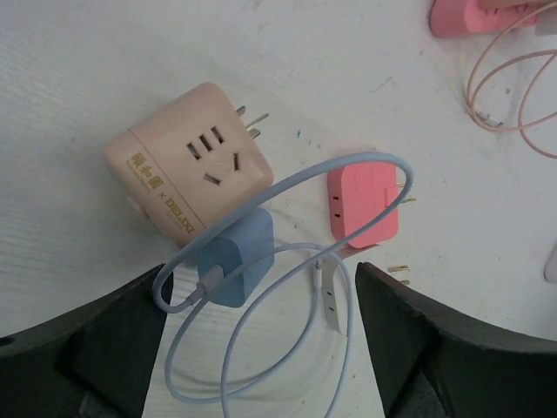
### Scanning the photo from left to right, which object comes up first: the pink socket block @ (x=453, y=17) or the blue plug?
The blue plug.

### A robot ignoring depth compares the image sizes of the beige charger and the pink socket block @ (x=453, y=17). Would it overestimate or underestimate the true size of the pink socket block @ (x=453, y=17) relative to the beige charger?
Underestimate.

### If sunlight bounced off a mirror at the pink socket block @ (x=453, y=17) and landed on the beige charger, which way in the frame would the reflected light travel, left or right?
Left.

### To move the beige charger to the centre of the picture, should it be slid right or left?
Right.

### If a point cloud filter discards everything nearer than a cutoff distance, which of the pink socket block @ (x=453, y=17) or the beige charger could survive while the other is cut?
The pink socket block.

